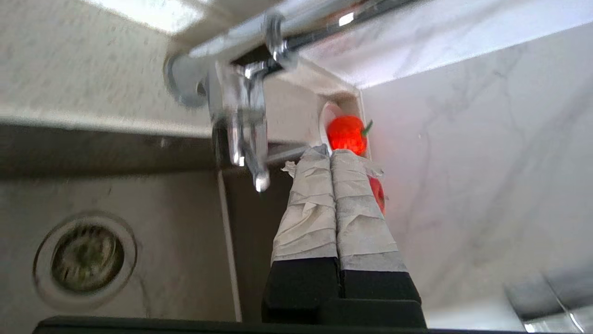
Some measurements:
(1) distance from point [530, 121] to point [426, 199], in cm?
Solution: 19.6
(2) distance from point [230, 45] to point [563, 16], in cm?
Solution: 45.9
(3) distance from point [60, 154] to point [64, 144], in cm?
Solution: 3.5
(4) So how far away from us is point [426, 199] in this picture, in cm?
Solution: 53.9
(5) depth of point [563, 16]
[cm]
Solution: 40.9
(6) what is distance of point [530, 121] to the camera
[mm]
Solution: 464
